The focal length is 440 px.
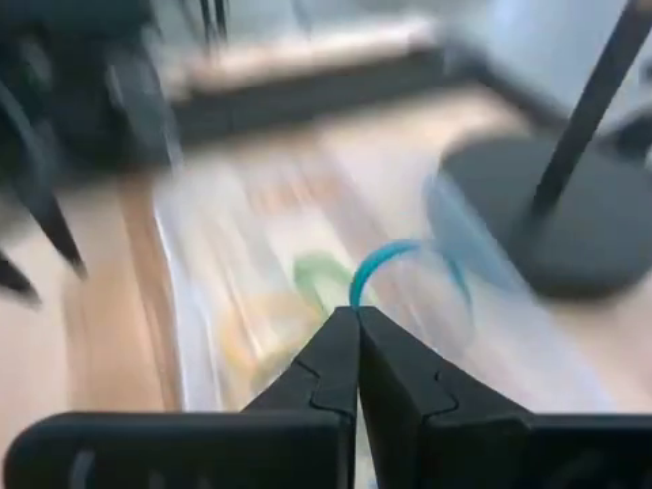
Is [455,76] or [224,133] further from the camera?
[455,76]

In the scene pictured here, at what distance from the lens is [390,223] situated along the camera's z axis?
12.22 inches

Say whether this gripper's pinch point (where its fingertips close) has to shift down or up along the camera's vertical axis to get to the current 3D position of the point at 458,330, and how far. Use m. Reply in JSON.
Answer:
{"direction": "down", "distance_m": 0.030}

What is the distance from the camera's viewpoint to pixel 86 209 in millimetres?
309

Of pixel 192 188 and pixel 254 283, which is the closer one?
pixel 254 283

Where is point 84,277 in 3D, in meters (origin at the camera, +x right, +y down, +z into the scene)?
(-0.149, 0.021, 0.268)

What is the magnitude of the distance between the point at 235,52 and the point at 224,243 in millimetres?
269

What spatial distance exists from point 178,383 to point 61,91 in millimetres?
217

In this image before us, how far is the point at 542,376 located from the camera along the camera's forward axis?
9.30 inches

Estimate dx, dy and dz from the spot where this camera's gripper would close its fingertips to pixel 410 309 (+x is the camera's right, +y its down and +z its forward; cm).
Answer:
(4.2, 1.9, 15.3)

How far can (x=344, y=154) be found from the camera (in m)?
0.363

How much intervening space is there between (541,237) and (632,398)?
98mm

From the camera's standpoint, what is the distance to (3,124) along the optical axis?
0.157 m

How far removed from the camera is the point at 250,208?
1.035 ft

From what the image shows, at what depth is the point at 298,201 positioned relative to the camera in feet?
1.058

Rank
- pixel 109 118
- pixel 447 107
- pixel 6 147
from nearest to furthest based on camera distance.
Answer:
pixel 6 147
pixel 109 118
pixel 447 107

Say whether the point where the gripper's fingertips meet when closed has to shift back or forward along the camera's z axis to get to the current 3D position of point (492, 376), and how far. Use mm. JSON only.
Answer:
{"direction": "forward", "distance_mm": 125}

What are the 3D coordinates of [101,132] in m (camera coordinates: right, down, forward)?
(-0.168, -0.084, 0.325)

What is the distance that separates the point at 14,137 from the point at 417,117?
327 millimetres

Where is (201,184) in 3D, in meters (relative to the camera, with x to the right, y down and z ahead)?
(-0.094, -0.046, 0.332)

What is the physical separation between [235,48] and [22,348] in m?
0.367

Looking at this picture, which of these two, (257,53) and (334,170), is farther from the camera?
(257,53)

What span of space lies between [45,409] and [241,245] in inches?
5.52

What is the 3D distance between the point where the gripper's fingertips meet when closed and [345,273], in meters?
0.169

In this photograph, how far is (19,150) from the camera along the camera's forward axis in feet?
0.528

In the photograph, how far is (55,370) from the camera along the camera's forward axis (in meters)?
0.227

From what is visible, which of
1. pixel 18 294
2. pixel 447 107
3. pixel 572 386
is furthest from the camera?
pixel 447 107
